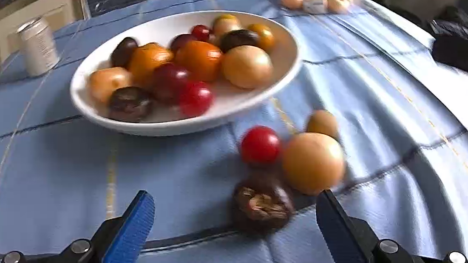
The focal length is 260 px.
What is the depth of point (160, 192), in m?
0.185
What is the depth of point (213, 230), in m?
0.162
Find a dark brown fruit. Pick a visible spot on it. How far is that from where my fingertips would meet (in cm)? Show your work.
Where the fingertips would meet: at (235, 193), depth: about 13.1 cm
Dark brown fruit: at (264, 207), depth: about 15.0 cm
Forward = object depth - fingertip depth = 15.0 - 13.1 = 1.9 cm
Right of the fingertips: about 1.7 cm
Down from the fingertips: about 1.4 cm
Straight-line distance = sqrt(forward^2 + right^2 + down^2) = sqrt(1.9^2 + 1.7^2 + 1.4^2) = 2.9 cm
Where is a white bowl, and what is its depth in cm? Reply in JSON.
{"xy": [150, 126], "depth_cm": 18.2}
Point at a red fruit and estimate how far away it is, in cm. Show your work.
Pixel: (261, 145)
Edge pixels: (240, 143), (281, 146)
Size in the image = sqrt((281 - 240)^2 + (146 - 143)^2) = 41 px
Real size: about 3.0 cm
Depth = focal length * real size / size in the image = 260 * 3.0 / 41 = 19.0 cm
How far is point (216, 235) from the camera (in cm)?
15.9
